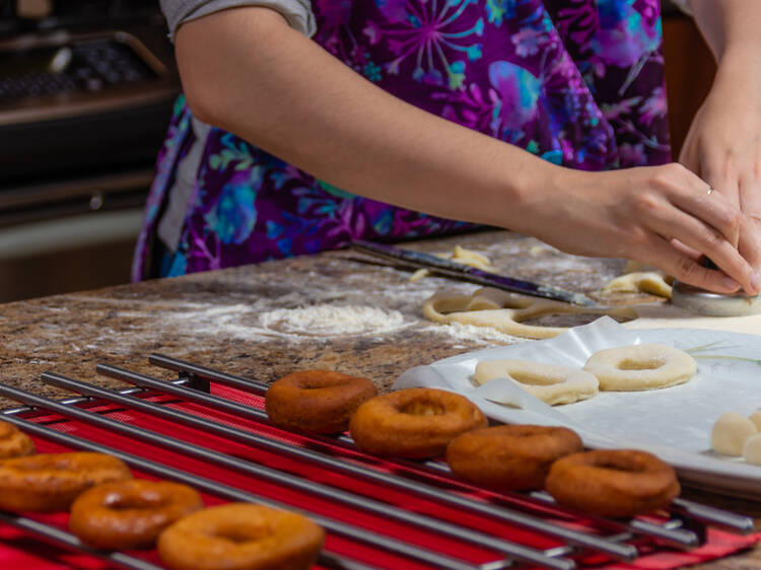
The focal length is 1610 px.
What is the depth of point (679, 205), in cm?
144.9
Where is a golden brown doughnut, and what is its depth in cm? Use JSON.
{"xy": [413, 422], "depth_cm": 102.5}
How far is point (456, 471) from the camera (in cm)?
99.2
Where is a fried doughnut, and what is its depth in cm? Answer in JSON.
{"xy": [613, 482], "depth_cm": 93.2}
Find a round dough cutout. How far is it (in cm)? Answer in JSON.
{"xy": [541, 379], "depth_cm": 119.2}
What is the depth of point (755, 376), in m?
1.212
